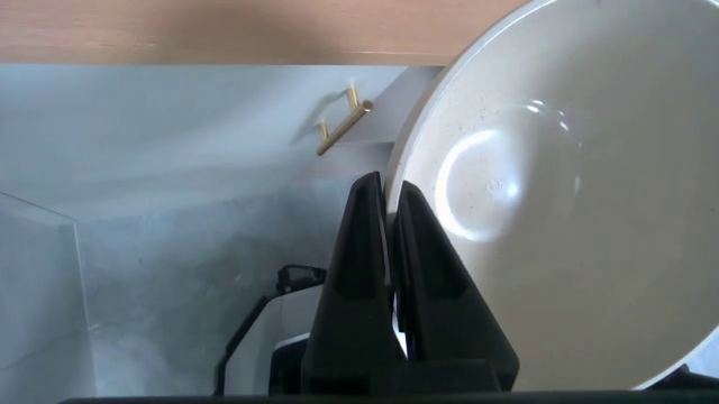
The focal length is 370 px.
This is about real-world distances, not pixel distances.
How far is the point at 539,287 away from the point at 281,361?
60.0 centimetres

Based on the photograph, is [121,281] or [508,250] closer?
[508,250]

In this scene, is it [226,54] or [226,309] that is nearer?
[226,54]

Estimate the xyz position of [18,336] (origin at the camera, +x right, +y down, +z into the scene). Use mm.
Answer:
(-471, 179, 499)

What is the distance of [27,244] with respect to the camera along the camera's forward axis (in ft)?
1.832

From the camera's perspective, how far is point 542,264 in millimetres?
172

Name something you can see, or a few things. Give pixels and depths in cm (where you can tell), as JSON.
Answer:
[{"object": "deep bowl", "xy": [562, 192], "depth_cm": 17.0}, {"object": "gold handle", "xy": [346, 129]}]

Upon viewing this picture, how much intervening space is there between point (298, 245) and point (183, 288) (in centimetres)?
28.7

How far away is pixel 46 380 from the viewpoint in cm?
55.3

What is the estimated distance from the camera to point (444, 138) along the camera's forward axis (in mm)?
148

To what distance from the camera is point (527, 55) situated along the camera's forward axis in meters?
0.134

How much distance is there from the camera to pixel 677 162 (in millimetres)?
149

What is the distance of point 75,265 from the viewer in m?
0.738

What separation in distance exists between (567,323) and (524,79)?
0.108 meters

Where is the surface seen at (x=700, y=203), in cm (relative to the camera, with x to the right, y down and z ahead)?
(13.8, -0.1, 14.7)

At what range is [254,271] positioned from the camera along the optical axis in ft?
2.986

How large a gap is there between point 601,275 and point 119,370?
3.031 ft

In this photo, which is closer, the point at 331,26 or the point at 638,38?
the point at 638,38
